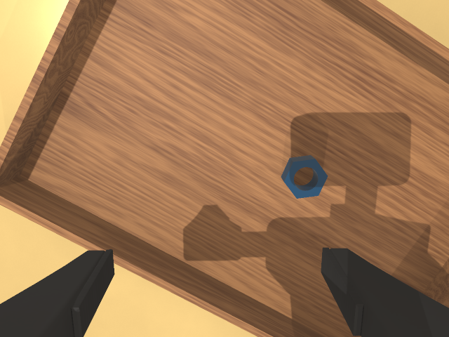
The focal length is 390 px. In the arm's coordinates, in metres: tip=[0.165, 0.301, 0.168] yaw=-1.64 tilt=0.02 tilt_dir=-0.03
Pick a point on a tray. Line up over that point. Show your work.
Tray: pixel (215, 140)
Spot straight below the gripper: (217, 163)
Gap right in the picture: about -0.001 m
Gap up in the picture: about 0.017 m
Picture right, in the arm's axes = (cos(yaw), sin(yaw)) = (cos(-1.64), sin(-1.64)) = (-0.069, -0.998)
Picture up, in the arm's axes = (-sin(yaw), cos(yaw)) = (0.998, -0.069)
Move = gap right * picture right + gap up * picture up = -0.001 * (-0.069, -0.998) + 0.017 * (0.998, -0.069) = (0.017, 0.000) m
Target = tip + move = (0.165, 0.301) + (0.017, 0.000) = (0.182, 0.301) m
Length of the move = sqrt(0.017^2 + 0.000^2) = 0.017 m
Lined up before moving (within 0.02 m)? 0.017 < 0.02, so yes
